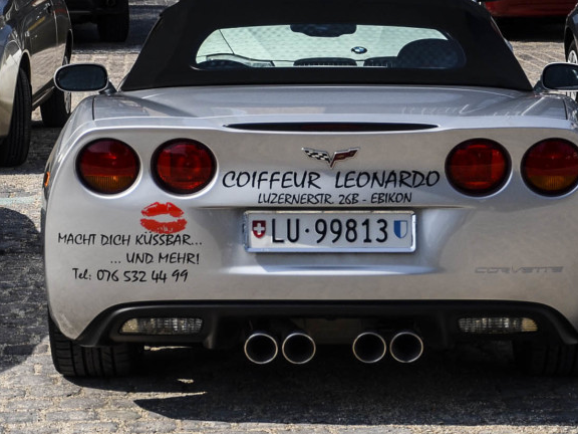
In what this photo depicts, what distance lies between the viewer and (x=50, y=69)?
12230 millimetres

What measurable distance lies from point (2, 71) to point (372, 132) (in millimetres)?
5906

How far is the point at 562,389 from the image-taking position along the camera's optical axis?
18.4 feet

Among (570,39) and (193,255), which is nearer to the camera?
(193,255)

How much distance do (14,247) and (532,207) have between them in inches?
149

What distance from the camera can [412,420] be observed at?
5.26 meters

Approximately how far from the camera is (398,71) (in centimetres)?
564

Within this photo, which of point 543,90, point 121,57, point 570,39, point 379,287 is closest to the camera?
point 379,287

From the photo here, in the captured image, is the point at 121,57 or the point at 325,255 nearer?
the point at 325,255

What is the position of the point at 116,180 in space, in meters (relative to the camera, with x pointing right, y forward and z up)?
(-0.54, 5.08, 0.11)

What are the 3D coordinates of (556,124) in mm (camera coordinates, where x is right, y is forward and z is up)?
(837, 5074, 290)

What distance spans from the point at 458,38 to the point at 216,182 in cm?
144

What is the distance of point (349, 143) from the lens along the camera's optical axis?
4.95 m

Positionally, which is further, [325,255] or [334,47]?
[334,47]

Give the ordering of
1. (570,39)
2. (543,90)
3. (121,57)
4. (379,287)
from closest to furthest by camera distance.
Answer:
(379,287) < (543,90) < (570,39) < (121,57)

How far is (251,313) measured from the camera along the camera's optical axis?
16.6 feet

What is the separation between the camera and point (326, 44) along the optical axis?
626 centimetres

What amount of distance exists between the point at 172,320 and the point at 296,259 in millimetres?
453

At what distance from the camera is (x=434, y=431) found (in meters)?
5.14

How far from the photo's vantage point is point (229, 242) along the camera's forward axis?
16.5 ft

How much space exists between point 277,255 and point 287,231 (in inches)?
3.2

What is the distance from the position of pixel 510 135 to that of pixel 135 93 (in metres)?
1.33

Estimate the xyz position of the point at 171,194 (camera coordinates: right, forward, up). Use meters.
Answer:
(-0.36, 5.03, 0.07)
